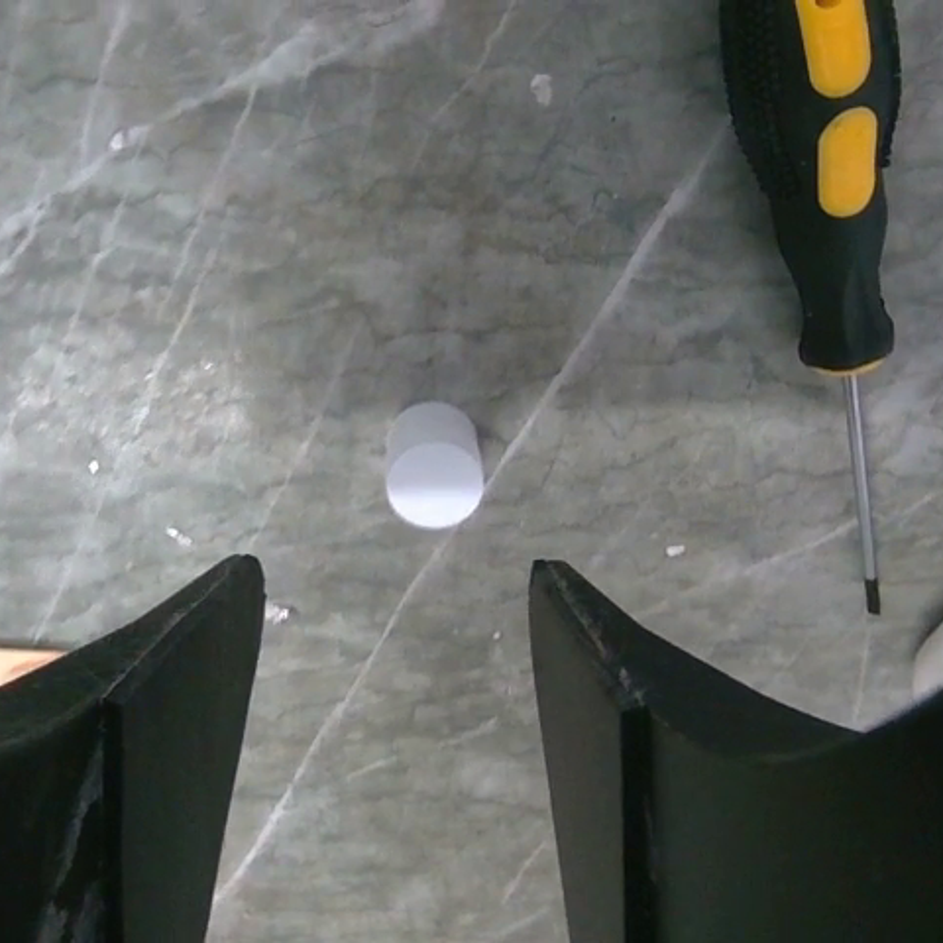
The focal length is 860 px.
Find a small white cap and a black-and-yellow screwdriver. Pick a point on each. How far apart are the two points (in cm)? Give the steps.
Small white cap: pixel (435, 468), depth ≈ 17.0 cm
Black-and-yellow screwdriver: pixel (830, 177), depth ≈ 14.4 cm
Gap in the image plane ≈ 8.3 cm
Depth gap = 17.0 - 14.4 = 2.6 cm
Straight-line distance = √(gap in the image plane² + depth gap²) = √(8.3² + 2.6²) = 8.7 cm
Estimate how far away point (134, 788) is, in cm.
8.2
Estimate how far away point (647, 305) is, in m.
0.176
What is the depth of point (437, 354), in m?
0.180
